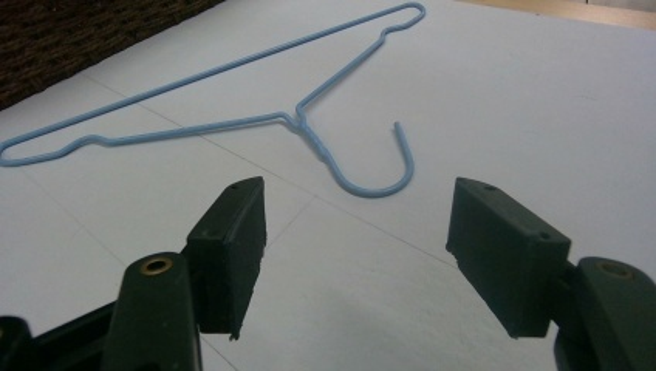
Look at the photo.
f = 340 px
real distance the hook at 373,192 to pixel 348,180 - 1.8 cm
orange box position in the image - not in frame
